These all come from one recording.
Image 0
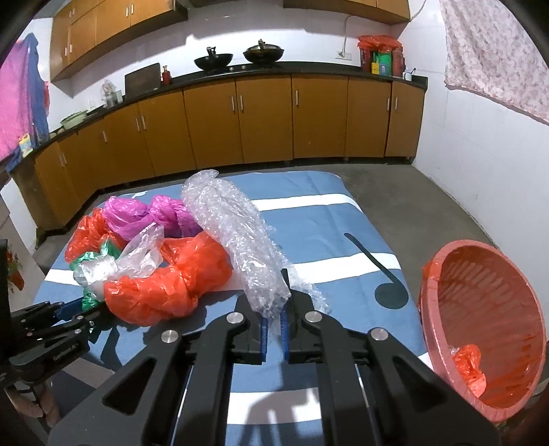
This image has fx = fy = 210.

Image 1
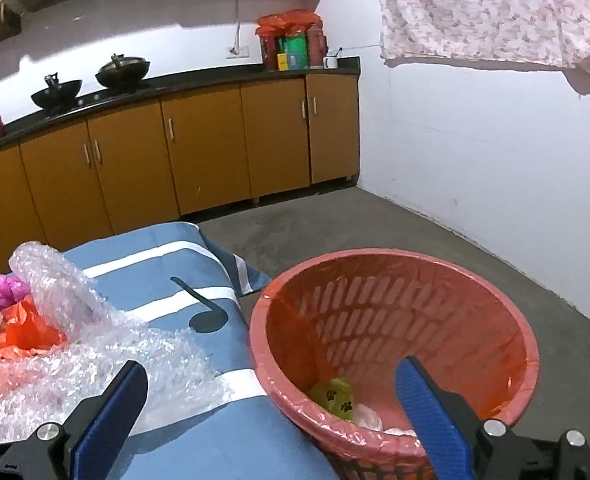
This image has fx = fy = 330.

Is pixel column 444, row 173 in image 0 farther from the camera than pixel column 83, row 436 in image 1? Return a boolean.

true

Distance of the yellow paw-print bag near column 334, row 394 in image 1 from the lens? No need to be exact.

0.4 metres

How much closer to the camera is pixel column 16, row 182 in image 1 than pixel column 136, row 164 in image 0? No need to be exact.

0.3 metres

